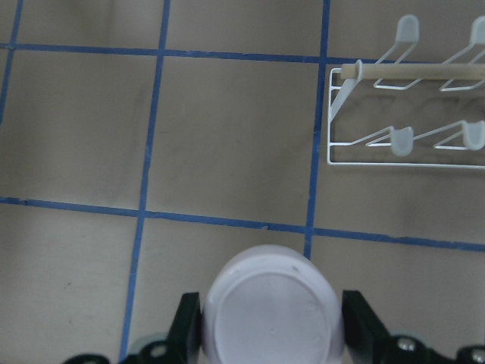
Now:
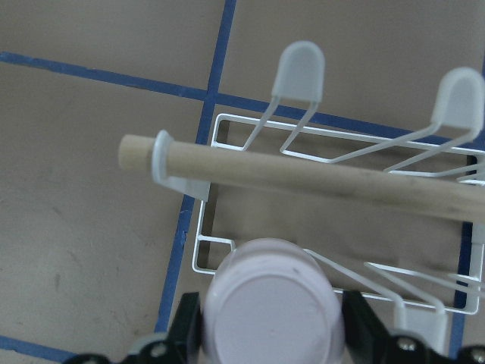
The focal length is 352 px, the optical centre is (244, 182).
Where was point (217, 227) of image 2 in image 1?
[339, 137]
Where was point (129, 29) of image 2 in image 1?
[265, 25]
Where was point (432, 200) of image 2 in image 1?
[474, 71]
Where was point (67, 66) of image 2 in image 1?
[230, 54]
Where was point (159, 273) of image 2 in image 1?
[306, 170]
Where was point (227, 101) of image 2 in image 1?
[333, 61]
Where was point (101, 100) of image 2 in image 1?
[255, 72]
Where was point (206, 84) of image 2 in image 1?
[319, 52]
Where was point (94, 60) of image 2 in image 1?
[246, 48]
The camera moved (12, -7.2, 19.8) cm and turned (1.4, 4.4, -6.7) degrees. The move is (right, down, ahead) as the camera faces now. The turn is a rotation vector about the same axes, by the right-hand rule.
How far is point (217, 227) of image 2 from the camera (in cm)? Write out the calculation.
In image 1: (339, 137)
Lens distortion: small
Without the rotation = (339, 137) rotated by (-1.4, -4.4, 6.7) degrees = (314, 156)
Parallax in x = 314 - 217 = 97 px
Pixels from centre = 314 - 244 = 70 px
Depth = (focal length * move right - pixels from centre * move ahead) / parallax = (352 * 12 - 70 * 19.8) / 97 = (4224 - 1386) / 97 = 2838 / 97 = 29.3 cm
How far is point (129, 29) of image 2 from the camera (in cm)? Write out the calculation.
In image 1: (265, 25)
Lens distortion: small
Without the rotation = (265, 25) rotated by (-1.4, -4.4, 6.7) degrees = (255, 38)
Parallax in x = 255 - 129 = 126 px
Pixels from centre = 255 - 244 = 11 px
Depth = (focal length * move right - pixels from centre * move ahead) / parallax = (352 * 12 - 11 * 19.8) / 126 = (4224 - 217.8) / 126 = 4006.2 / 126 = 31.8 cm
